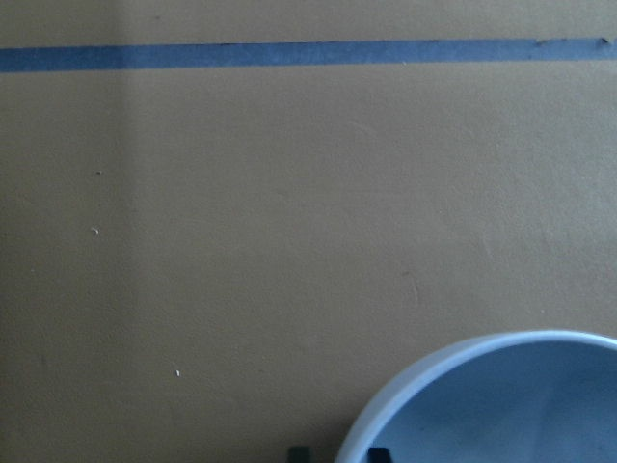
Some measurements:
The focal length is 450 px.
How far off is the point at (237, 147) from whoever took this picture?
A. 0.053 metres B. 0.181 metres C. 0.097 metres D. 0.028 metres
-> B
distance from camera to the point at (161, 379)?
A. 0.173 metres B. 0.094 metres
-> A
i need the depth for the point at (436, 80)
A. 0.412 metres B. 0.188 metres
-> B
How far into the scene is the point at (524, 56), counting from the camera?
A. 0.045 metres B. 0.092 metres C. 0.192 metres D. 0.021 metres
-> C
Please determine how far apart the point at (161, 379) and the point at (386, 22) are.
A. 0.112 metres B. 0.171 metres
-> B
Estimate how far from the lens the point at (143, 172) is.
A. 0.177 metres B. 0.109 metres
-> A
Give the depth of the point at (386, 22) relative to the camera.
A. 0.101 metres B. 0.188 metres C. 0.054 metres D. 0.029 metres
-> B
